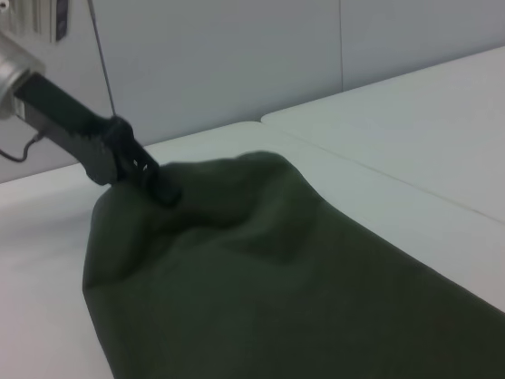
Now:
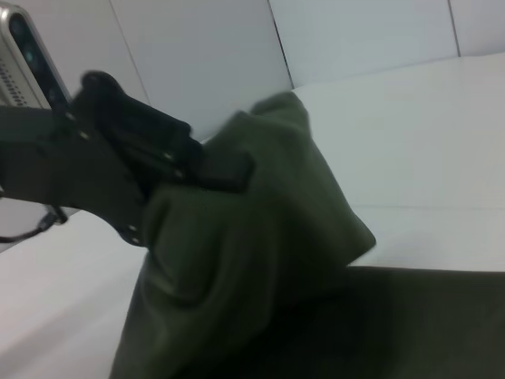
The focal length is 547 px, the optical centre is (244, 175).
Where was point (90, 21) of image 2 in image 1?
out of view
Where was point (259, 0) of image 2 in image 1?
out of view
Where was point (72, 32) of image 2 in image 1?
out of view
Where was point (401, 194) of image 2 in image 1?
out of view
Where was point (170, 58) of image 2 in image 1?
out of view
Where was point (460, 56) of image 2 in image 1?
out of view
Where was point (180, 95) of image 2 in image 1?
[376, 20]
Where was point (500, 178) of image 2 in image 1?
out of view
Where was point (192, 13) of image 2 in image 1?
out of view
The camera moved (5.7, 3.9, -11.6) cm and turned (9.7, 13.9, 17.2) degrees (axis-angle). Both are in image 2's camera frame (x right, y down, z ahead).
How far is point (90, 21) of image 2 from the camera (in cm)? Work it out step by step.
Match in image 1: out of view, so can't triangulate
Estimated depth: about 93.6 cm
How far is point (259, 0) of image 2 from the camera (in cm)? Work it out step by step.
Match in image 1: out of view, so can't triangulate
Estimated depth: about 121.4 cm
